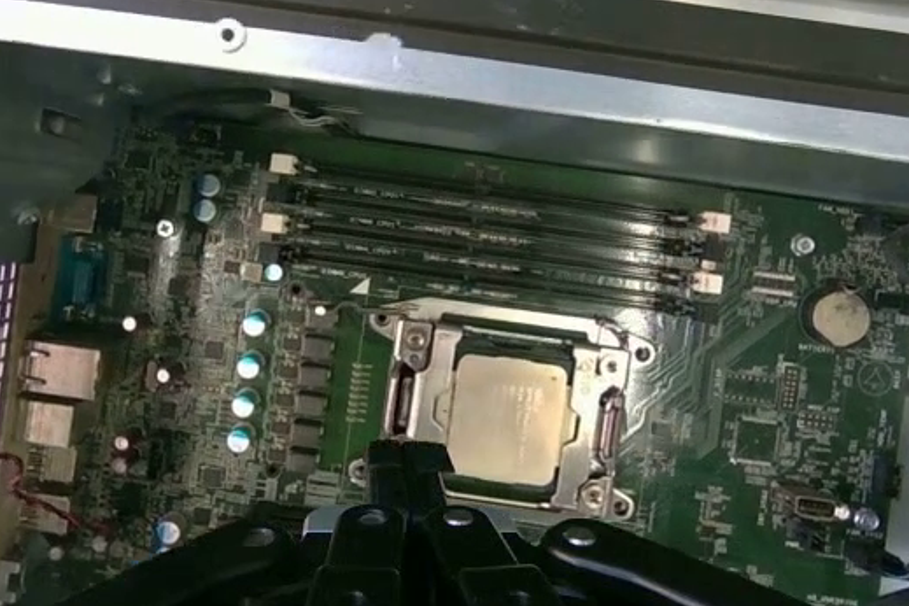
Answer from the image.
Ignoring how they appear in the image, which is smaller: the round coin battery or the cpu? Answer: round coin battery
which direction does the round coin battery need to be dragged to reach the cpu, right or left? Answer: left
Which way does the cpu have to go in the picture to reach the round coin battery? Up or down? Answer: up
